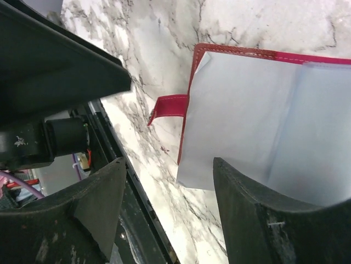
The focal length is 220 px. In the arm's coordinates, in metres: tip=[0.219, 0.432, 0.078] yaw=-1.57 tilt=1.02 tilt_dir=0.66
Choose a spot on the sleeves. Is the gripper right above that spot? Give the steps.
Sleeves: at (263, 132)
Spot straight below the gripper: (190, 156)
Offset right in the image: about 0.045 m
Offset up in the image: about 0.020 m
Image right, in the arm's axes = (cos(yaw), sin(yaw)) = (cos(-1.57), sin(-1.57)) = (0.001, -1.000)
Image up, in the arm's axes = (-sin(yaw), cos(yaw)) = (1.000, 0.001)
Move = offset right * image right + offset up * image up = 0.045 * (0.001, -1.000) + 0.020 * (1.000, 0.001) = (0.020, -0.045) m
Target = tip + move = (0.219, 0.432) + (0.020, -0.045) = (0.239, 0.387) m
Distance to move = sqrt(0.020^2 + (-0.045)^2) = 0.049 m
Lined up (within 0.02 m)? 0.049 >= 0.02, so no
